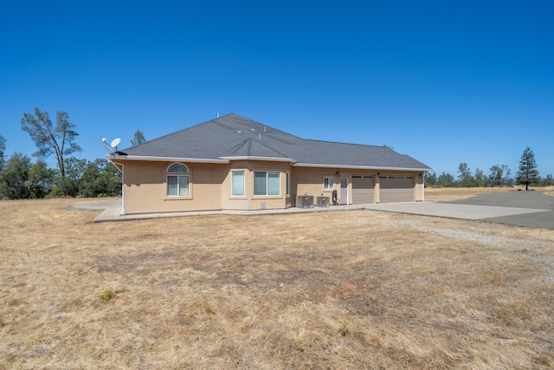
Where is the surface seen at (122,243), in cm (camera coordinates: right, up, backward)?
(-424, -161, -736)

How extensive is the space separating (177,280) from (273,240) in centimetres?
355

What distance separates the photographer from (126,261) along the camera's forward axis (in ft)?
18.8

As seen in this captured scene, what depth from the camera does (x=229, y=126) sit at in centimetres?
1931

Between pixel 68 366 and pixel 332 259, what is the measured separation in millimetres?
4621

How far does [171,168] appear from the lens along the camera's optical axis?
13.5m

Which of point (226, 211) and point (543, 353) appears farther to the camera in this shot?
point (226, 211)

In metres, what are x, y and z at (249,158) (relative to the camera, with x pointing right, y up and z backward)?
(-1.37, 1.35, -13.53)

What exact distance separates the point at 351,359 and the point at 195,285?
8.89 ft

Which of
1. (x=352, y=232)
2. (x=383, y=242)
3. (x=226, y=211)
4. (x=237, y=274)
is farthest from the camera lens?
(x=226, y=211)

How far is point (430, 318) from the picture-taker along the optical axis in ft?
10.8

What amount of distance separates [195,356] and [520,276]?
547 cm

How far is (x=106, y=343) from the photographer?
9.04 ft

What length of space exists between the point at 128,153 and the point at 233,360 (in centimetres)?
1268

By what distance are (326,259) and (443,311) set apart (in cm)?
262

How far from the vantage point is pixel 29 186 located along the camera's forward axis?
28125 mm

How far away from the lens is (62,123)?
35594 mm

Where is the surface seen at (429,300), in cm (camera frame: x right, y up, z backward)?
(216, -163, -380)

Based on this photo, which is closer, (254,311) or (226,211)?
(254,311)

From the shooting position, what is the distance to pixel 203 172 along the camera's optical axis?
14234mm

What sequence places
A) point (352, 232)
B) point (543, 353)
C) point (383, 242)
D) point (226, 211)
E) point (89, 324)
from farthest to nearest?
point (226, 211), point (352, 232), point (383, 242), point (89, 324), point (543, 353)

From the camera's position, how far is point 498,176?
78.0 metres

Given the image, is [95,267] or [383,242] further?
[383,242]
